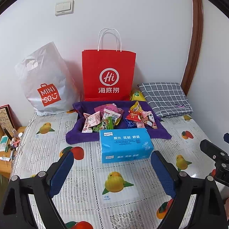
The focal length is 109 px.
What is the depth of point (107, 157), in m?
0.290
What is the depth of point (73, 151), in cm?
32.9
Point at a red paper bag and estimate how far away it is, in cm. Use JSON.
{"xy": [108, 75], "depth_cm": 43.4}
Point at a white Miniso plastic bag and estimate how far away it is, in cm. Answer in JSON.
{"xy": [45, 83], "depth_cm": 34.8}
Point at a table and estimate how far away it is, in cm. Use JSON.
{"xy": [86, 178], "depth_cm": 26.8}
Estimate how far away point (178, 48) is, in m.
0.471
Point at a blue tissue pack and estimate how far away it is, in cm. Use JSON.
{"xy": [125, 144], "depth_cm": 29.6}
